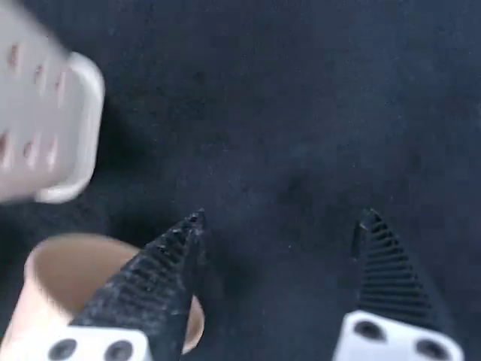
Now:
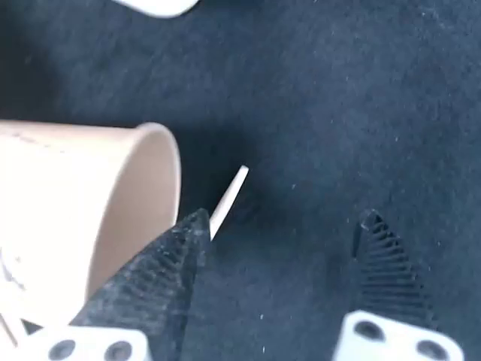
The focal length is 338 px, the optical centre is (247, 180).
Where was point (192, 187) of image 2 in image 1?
hidden
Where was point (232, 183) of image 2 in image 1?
hidden
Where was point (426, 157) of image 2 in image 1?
[321, 255]
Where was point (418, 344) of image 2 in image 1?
on the gripper
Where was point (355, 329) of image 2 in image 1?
on the gripper
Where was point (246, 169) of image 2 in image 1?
hidden
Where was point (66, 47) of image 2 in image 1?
out of view
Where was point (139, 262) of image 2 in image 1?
on the gripper
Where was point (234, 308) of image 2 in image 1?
out of view
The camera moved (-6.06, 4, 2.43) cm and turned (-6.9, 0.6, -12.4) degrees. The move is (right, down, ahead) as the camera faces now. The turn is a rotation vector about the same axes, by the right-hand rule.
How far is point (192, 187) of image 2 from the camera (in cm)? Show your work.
Same point in image 1: hidden, so can't triangulate
Estimated depth: about 16.5 cm
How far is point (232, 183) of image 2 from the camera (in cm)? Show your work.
Same point in image 1: hidden, so can't triangulate
Estimated depth: about 16.7 cm
